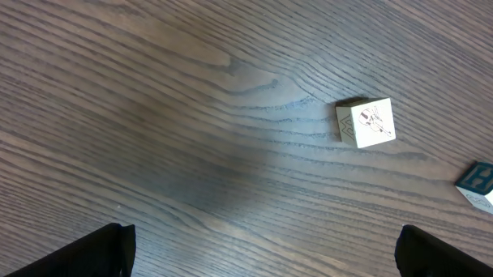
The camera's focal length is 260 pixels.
Checking: how far is the cube seen at 484,185 from my camera right now? Use a full sentence. -> The cube seen at 484,185 has a depth from the camera of 8.5 in.
For the cube seen at 484,185, what's the left/right correction for the gripper? Use a full sentence. -> Measured sideways from the fingers, the position of the cube seen at 484,185 is 7.5 in right.
